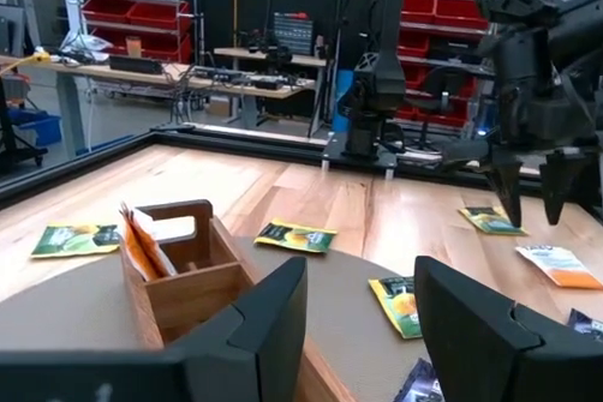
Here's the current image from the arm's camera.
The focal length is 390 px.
(1) Is the strip of image to the left of the wooden tray at (175, 301) narrower than the strip to its right?
Solution: yes
(2) To get the packet at (555, 259) farther from the gripper, should someone slide it left or right in the camera image?
Solution: right
(3) Starting from the centre of the picture, which direction leads toward the wooden tray at (175, 301), left or right?
Solution: left
